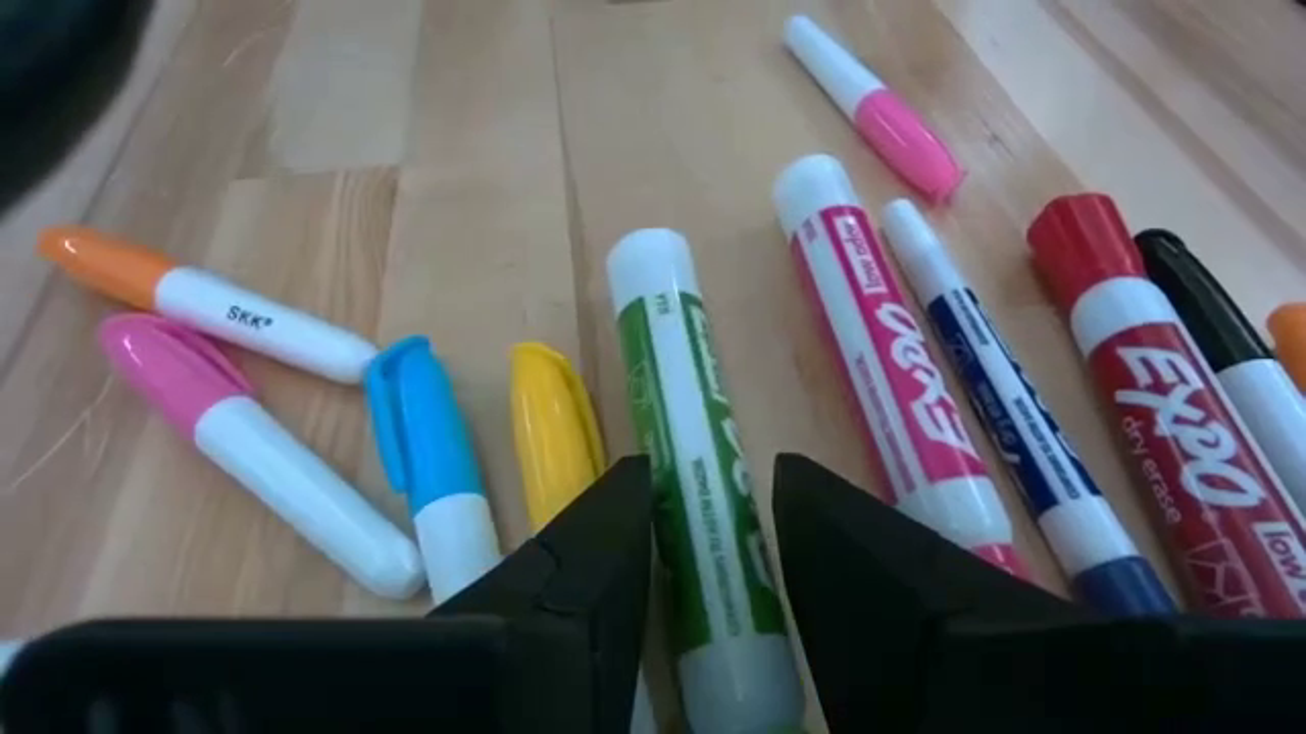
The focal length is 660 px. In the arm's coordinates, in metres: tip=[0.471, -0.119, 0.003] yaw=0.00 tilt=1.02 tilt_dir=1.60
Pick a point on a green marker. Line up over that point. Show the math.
Green marker: pixel (694, 510)
Where the gripper would land: (718, 488)
Error right in the image ≈ -0.004 m
Error up in the image ≈ -0.007 m
Image right, in the arm's axes = (cos(yaw), sin(yaw)) = (cos(0.00), sin(0.00)) = (1.000, 0.000)
Image up, in the arm's axes = (-sin(yaw), cos(yaw)) = (0.000, 1.000)
Move = error right · image right + error up · image up = -0.004 · (1.000, 0.000) + (-0.007) · (0.000, 1.000) = (-0.004, -0.007) m
Goal = tip + move = (0.471, -0.119) + (-0.004, -0.007) = (0.467, -0.126) m
Distance to move = √((-0.004)² + (-0.007)²) = 0.008 m
Lined up before the move (within 0.02 m)? 0.008 < 0.02, so yes
